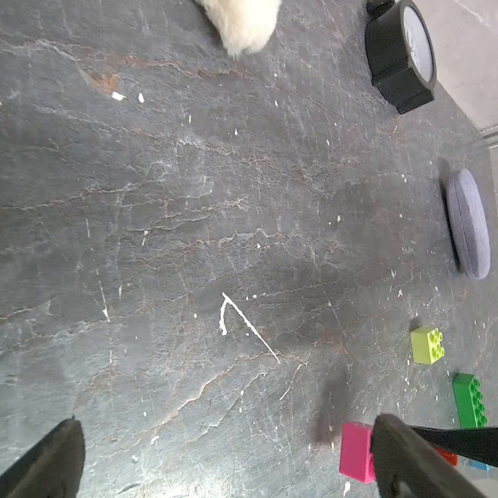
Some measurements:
How far is the yellow-green square brick at [427, 343] displaced sideways from the gripper fingers (meters)?
=> 0.221 right
Is the gripper going to be short of the yellow-green square brick at [427, 343] even after moving 0.1m in the direction it points? Yes or no?
=> Yes
